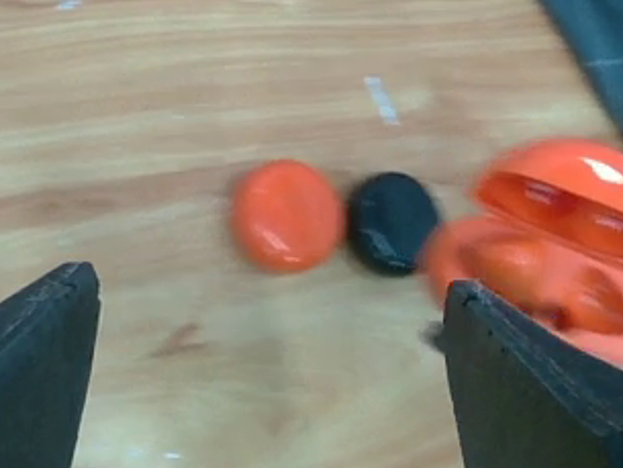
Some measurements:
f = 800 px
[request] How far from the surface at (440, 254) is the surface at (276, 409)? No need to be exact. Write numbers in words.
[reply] one hundred seventy-nine millimetres
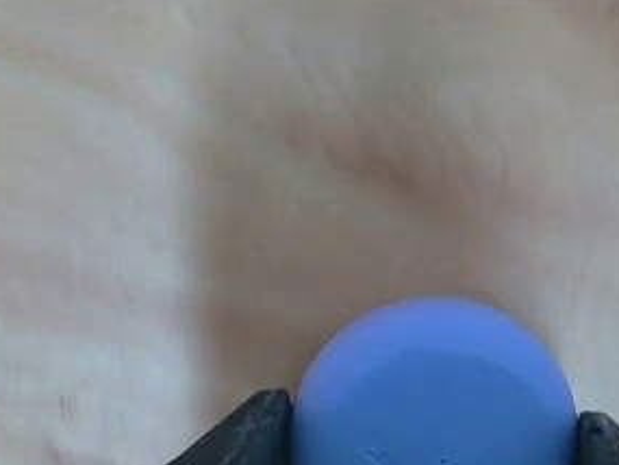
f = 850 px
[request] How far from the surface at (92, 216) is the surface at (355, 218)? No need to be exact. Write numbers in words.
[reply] forty-five millimetres
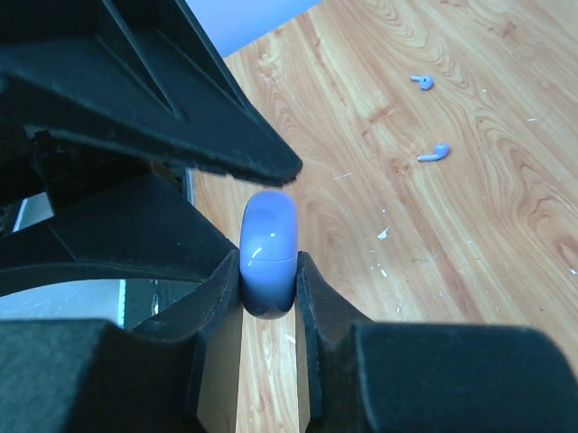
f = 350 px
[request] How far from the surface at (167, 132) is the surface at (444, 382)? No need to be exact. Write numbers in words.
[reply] eighty-four millimetres
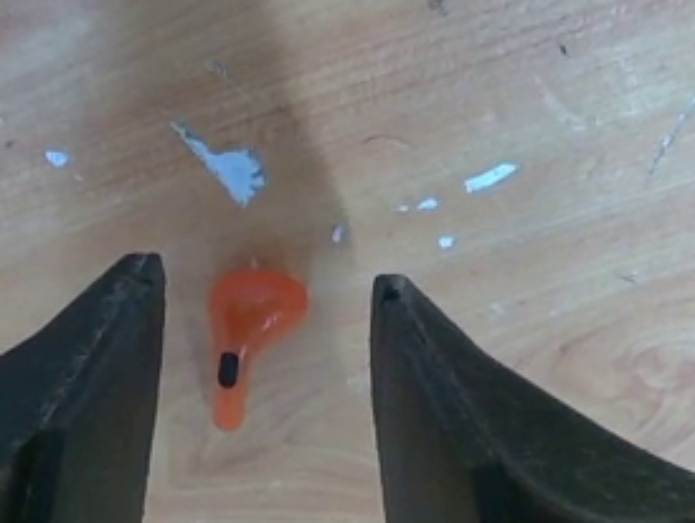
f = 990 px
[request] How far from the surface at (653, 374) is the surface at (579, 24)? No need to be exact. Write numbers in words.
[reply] sixty-six millimetres
